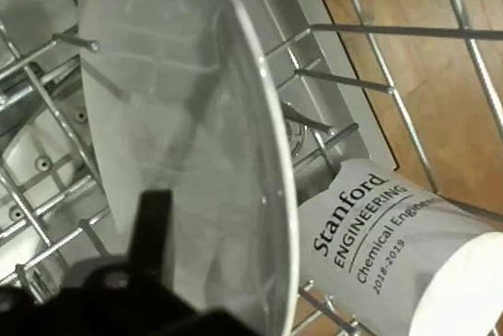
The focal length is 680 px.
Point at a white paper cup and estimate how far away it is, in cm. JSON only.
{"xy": [396, 262], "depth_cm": 33.0}
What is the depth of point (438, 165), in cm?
116.3
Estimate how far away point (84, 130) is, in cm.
38.4
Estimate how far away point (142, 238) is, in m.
0.135
